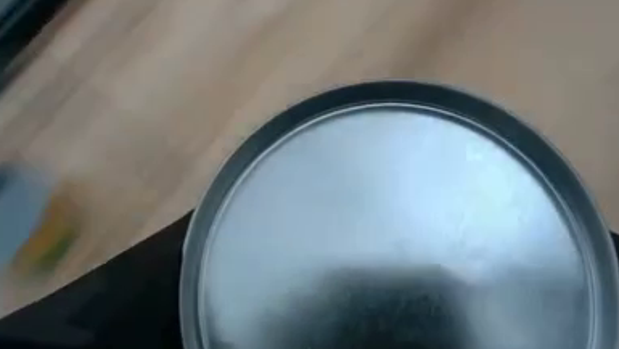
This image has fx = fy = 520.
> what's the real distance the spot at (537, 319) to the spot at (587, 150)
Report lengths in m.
approx 0.223 m
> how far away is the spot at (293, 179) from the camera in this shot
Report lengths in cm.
8.4 cm.
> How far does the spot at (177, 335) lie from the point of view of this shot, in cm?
8.1 cm from the camera.
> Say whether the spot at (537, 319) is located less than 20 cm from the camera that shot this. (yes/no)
yes
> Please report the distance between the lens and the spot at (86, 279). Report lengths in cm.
Close to 7.4 cm.
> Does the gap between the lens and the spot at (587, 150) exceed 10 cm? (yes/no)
yes
